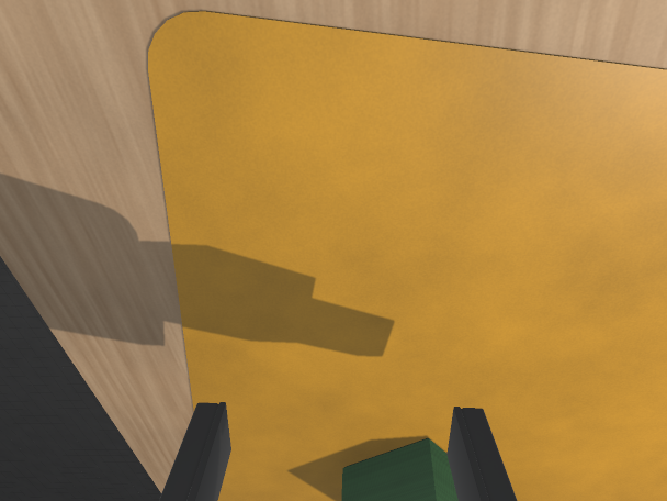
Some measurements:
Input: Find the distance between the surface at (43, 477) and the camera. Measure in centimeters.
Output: 193.2
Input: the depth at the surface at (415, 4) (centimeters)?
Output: 11.5
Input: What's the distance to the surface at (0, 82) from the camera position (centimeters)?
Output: 13.2
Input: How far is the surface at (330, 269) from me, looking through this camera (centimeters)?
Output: 16.8
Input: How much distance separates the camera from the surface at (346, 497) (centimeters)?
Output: 23.9
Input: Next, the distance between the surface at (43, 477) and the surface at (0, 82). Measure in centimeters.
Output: 232.7
